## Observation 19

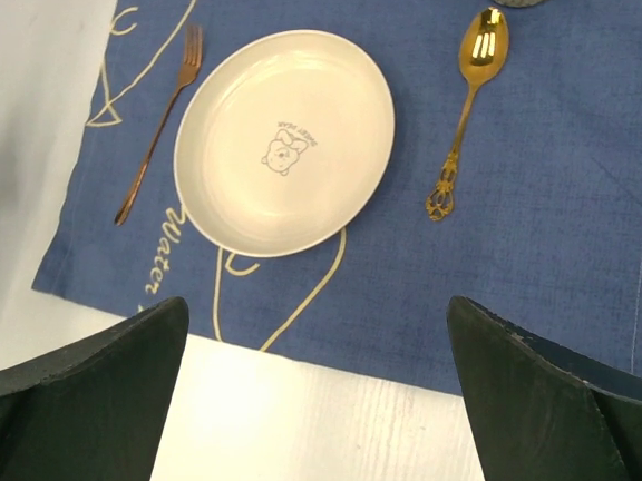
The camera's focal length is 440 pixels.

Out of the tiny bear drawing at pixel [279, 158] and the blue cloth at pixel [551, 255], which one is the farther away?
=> tiny bear drawing
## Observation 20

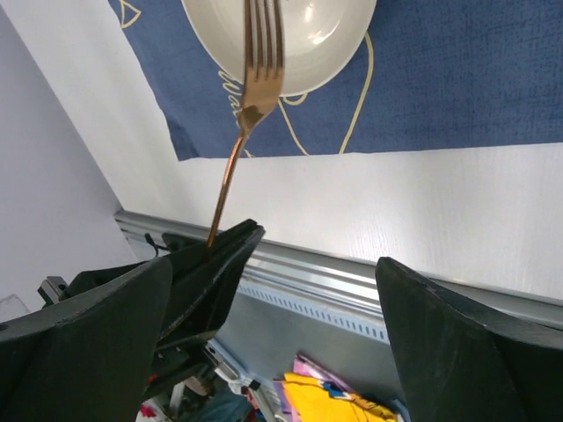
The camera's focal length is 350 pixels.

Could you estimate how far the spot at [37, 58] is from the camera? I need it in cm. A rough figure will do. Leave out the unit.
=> 62
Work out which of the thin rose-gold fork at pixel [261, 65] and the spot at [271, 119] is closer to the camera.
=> thin rose-gold fork at pixel [261, 65]
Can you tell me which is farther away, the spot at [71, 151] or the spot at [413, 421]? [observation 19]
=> spot at [71, 151]
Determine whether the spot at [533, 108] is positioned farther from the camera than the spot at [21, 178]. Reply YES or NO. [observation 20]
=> NO
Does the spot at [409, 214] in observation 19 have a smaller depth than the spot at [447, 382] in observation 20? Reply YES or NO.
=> NO
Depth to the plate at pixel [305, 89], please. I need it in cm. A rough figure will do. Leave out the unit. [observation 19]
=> 38
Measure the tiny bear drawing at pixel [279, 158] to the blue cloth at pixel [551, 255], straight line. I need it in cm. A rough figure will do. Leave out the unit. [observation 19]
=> 23
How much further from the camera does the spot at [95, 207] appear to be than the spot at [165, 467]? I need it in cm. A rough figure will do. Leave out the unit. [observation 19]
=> 8
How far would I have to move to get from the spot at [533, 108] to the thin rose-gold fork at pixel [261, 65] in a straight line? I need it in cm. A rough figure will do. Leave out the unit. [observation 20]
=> 20
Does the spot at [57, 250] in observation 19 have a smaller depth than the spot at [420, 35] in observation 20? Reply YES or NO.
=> NO
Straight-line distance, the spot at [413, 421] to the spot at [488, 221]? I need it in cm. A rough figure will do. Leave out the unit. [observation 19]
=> 15
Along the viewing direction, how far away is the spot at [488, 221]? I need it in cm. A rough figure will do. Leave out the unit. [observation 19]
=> 31
